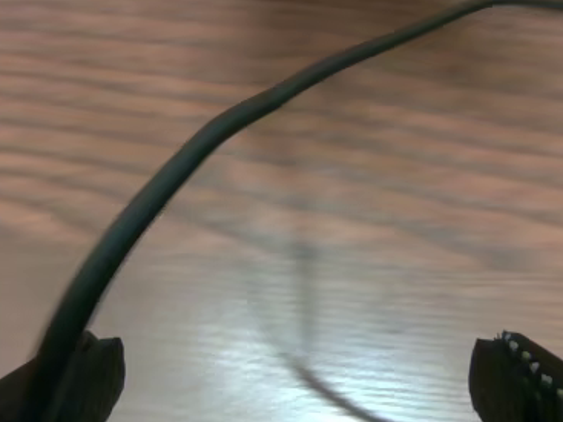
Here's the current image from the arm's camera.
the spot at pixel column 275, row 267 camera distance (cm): 21
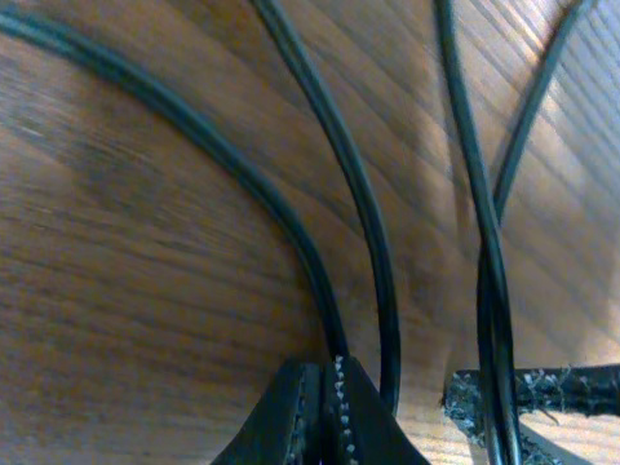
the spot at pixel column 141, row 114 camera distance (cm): 7
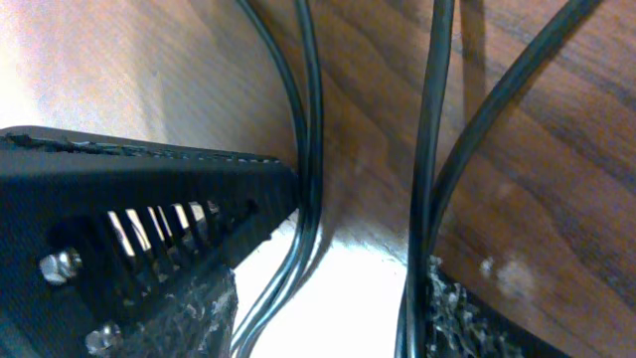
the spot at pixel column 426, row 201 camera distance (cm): 9
